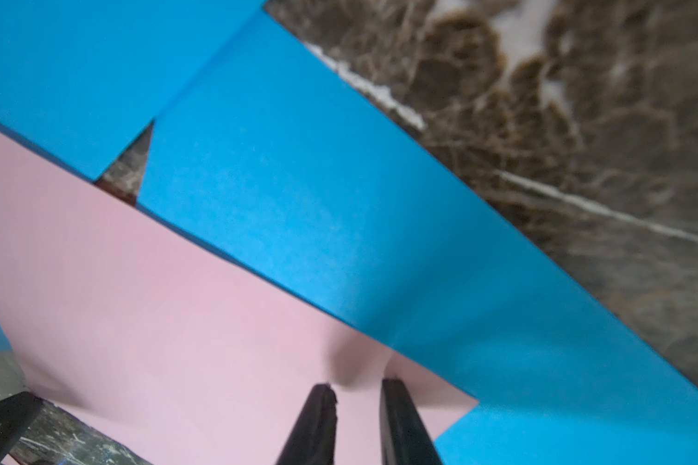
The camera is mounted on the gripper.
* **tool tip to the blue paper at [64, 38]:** 11cm.
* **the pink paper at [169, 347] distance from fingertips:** 7cm.
